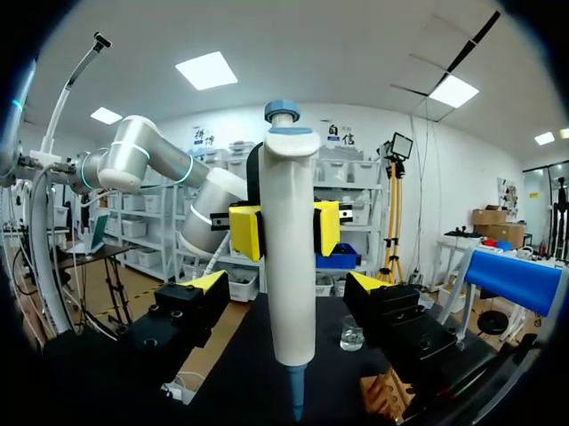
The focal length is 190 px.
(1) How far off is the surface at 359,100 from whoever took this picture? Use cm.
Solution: Approximately 216.1 cm.
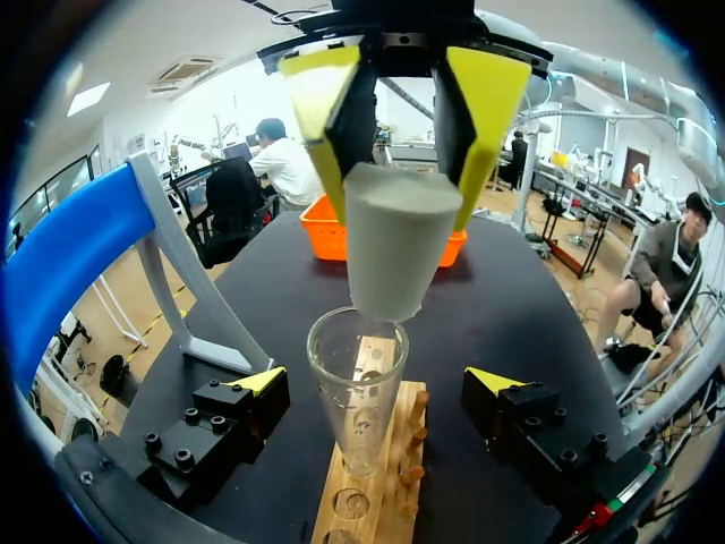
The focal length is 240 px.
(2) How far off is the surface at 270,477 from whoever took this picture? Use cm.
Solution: Approximately 16.0 cm.
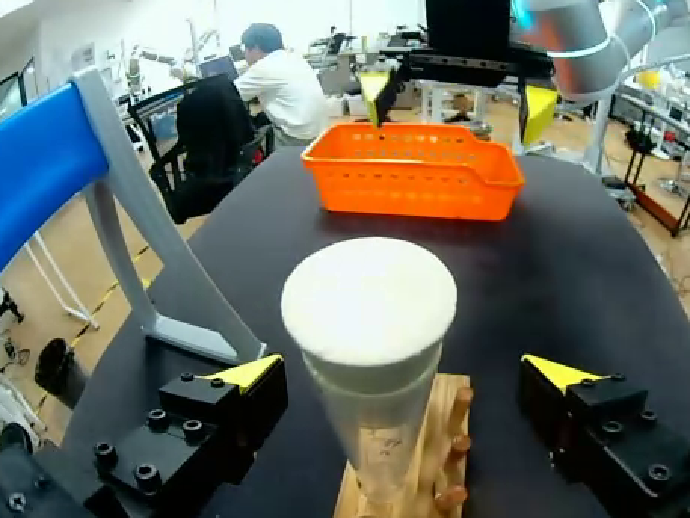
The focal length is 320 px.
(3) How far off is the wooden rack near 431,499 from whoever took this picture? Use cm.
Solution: Approximately 16.2 cm.
